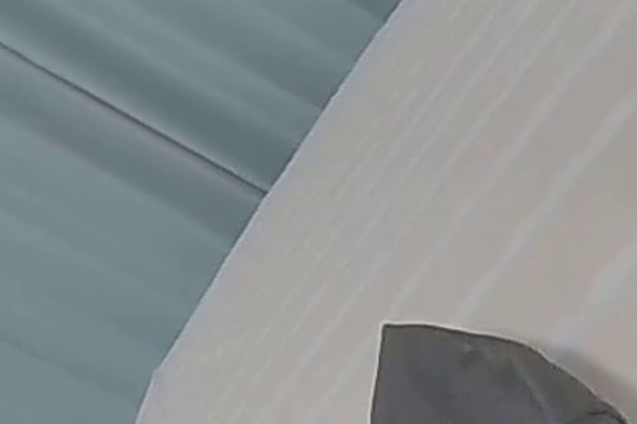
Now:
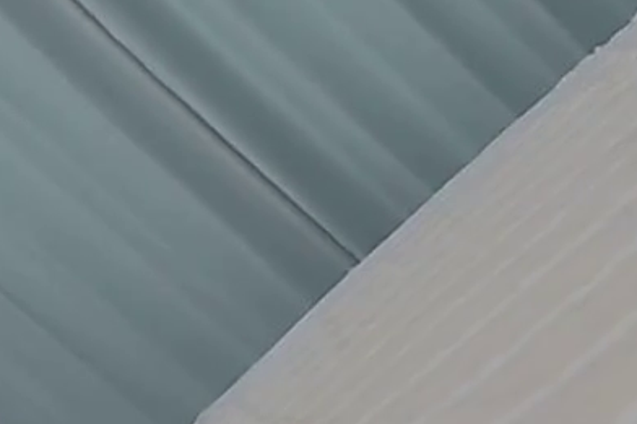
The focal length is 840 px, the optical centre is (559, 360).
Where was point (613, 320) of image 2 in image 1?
[453, 153]
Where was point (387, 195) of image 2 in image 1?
[283, 127]
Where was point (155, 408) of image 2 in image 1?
[115, 384]
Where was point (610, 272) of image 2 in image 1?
[451, 118]
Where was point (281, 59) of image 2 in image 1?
[157, 21]
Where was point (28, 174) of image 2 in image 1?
out of view
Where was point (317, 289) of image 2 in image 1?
[241, 233]
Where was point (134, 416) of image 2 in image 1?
[97, 397]
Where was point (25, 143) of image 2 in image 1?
out of view
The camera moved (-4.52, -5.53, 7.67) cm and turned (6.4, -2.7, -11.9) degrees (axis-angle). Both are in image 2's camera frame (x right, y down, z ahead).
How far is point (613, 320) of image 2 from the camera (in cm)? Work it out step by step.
Same point in image 1: (453, 153)
Lens distortion: small
With the camera's turn undone = (453, 153) rotated by (-6.4, 2.7, 11.9) degrees = (529, 237)
Shift in x = 529 - 613 = -84 px
Pixels from centre = 529 - 559 = -30 px
Depth = (focal length * move right - pixels from centre * move ahead) / shift = (840 * (-4.52) - (-30) * 7.67) / (-84) = (-3796.8 - (-230.1)) / (-84) = -3566.7 / (-84) = 42.5 cm
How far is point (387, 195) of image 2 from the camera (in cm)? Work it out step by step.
Same point in image 1: (283, 127)
Lens distortion: too large to triangulate
Depth by eye ~ 153.6 cm
